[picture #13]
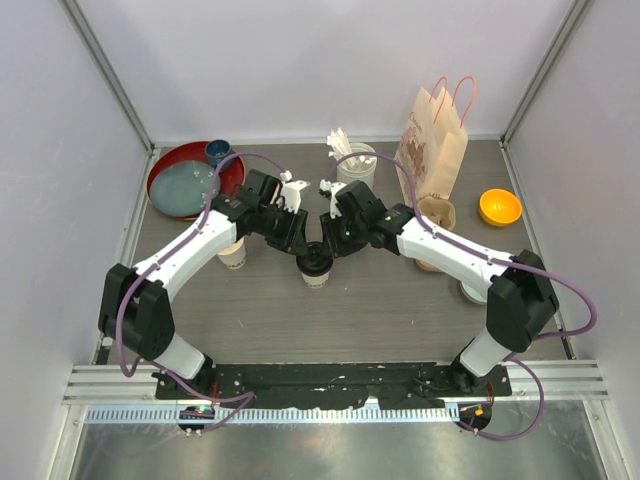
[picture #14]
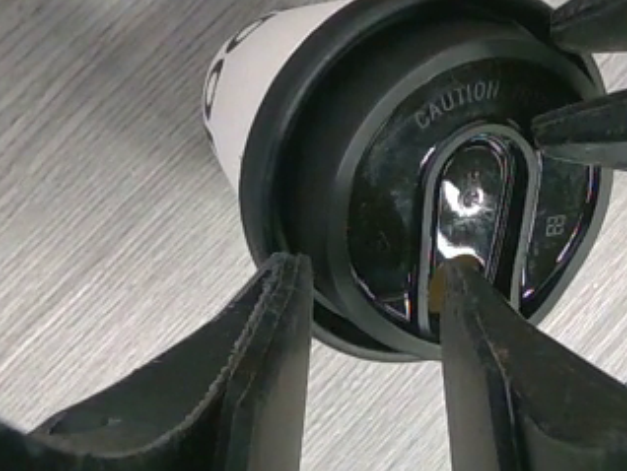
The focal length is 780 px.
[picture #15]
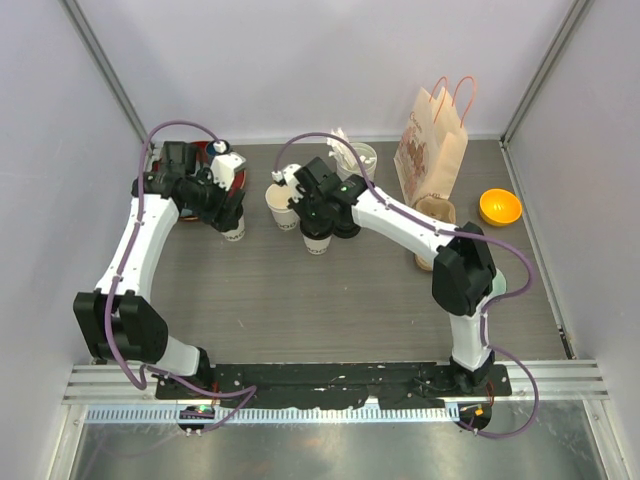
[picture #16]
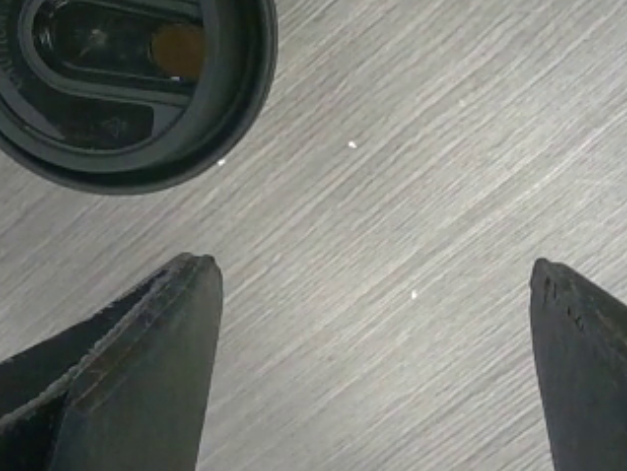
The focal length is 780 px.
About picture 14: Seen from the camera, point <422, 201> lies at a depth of 153 millimetres.
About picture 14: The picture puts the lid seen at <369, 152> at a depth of 146 millimetres.
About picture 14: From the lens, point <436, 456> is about 341 millimetres away.
